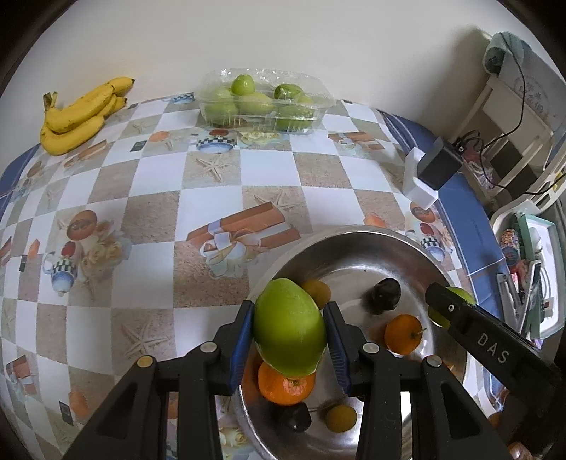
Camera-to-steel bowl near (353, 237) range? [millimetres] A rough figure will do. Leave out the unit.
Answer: 186
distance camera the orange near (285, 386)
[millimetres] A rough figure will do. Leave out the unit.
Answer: 121
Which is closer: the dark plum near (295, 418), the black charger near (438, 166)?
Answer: dark plum
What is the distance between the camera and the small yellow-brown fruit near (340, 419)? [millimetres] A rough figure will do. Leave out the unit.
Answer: 126
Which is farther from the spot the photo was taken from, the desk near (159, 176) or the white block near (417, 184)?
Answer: white block
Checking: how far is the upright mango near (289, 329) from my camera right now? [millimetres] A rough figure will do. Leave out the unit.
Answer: 97
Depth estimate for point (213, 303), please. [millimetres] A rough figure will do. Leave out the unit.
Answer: 168
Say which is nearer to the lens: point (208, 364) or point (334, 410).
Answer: point (208, 364)
